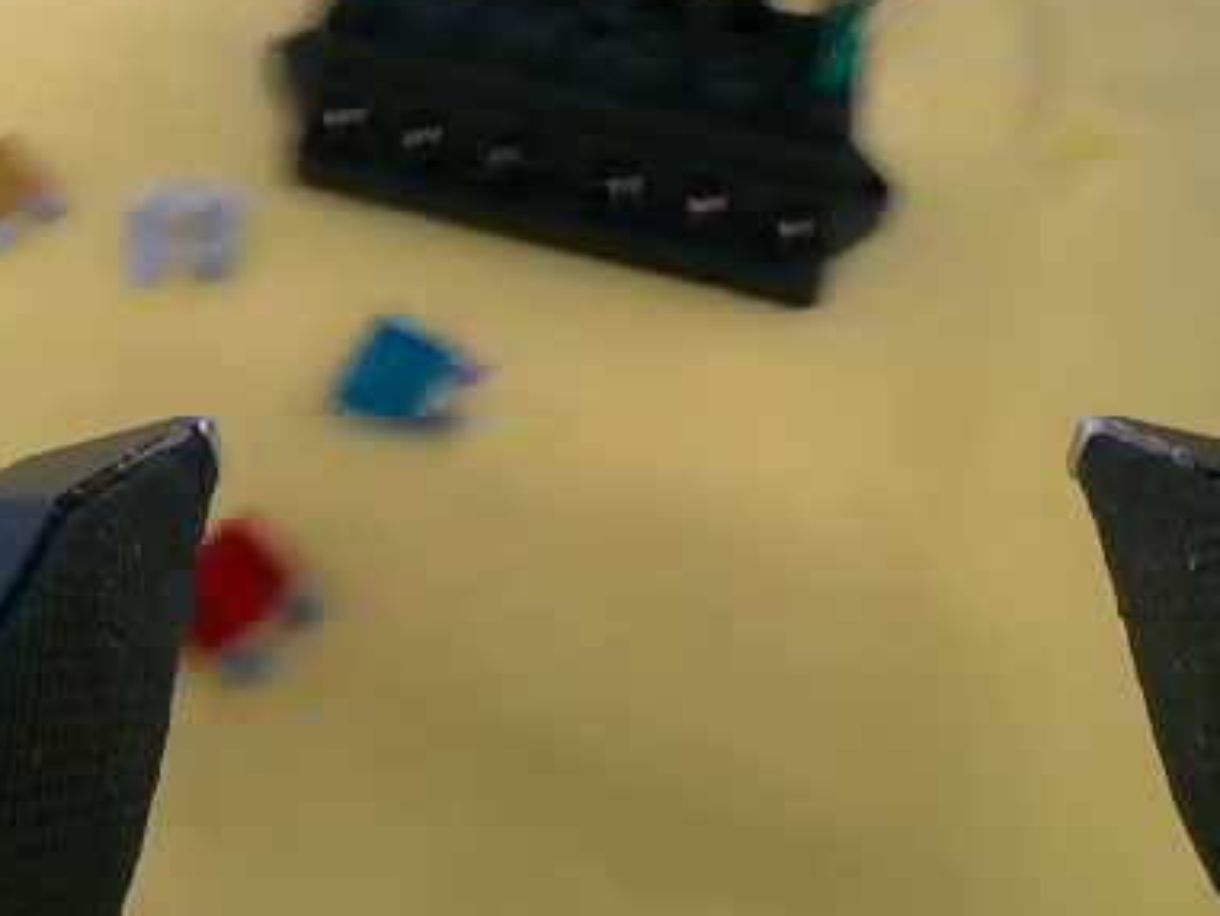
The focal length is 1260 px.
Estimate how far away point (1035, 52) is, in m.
0.250
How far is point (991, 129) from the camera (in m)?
0.234
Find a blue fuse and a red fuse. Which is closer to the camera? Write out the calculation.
Blue fuse: at (405, 379), depth ≈ 19.0 cm
Red fuse: at (254, 603), depth ≈ 16.2 cm
Depths: 16.2 < 19.0
Closer: red fuse
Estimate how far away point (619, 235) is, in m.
0.202
